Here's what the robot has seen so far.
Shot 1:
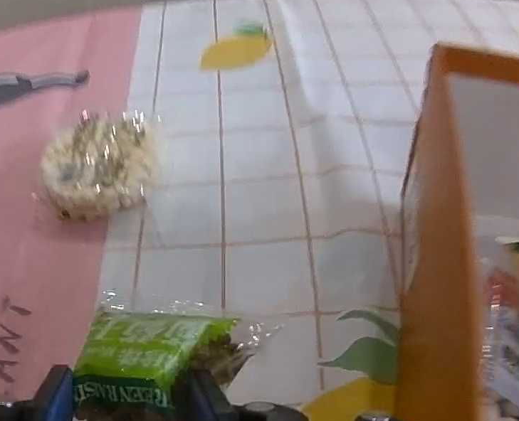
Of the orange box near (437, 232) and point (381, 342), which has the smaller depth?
the orange box near (437, 232)
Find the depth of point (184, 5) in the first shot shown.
It's about 48.9 cm away.
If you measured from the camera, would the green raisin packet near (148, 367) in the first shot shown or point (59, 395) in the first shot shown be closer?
I'd say point (59, 395) in the first shot shown.
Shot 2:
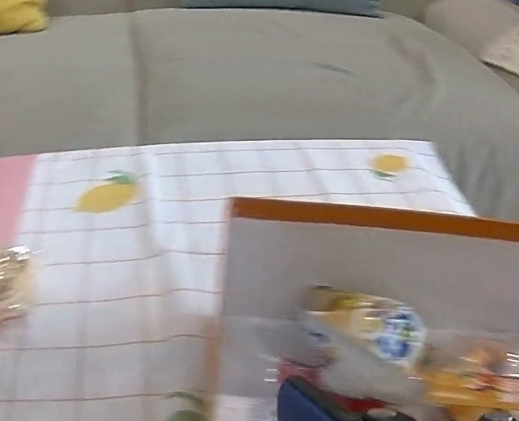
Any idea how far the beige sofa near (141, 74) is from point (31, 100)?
I'd say 18.9 cm.
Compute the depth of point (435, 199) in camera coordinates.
Estimated at 58.6 cm.
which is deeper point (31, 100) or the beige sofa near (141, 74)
The beige sofa near (141, 74) is farther.
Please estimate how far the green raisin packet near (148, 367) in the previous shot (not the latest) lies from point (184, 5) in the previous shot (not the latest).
43.6 cm or so.
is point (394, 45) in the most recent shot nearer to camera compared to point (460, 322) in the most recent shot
Nope
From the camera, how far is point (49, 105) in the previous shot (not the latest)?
Looks like 39.4 cm.
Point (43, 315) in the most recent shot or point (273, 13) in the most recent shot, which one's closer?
Point (43, 315) in the most recent shot is closer.
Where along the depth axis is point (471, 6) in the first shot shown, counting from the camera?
The camera is 48.5 cm from point (471, 6) in the first shot shown.
